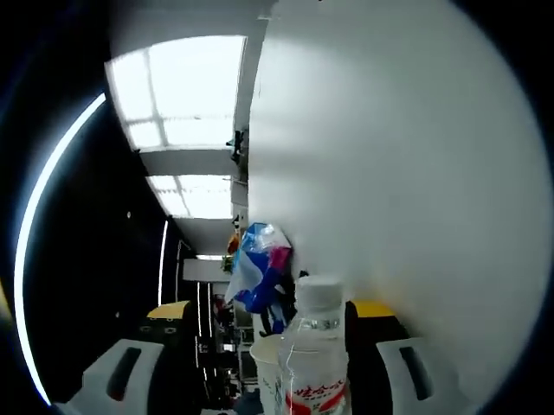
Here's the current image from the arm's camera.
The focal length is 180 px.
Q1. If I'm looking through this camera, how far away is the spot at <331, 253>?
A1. 0.17 meters

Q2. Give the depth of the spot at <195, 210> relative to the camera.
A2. 4.71 meters

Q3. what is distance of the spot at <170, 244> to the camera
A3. 5.10 meters

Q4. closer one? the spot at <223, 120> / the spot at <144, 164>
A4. The spot at <223, 120>

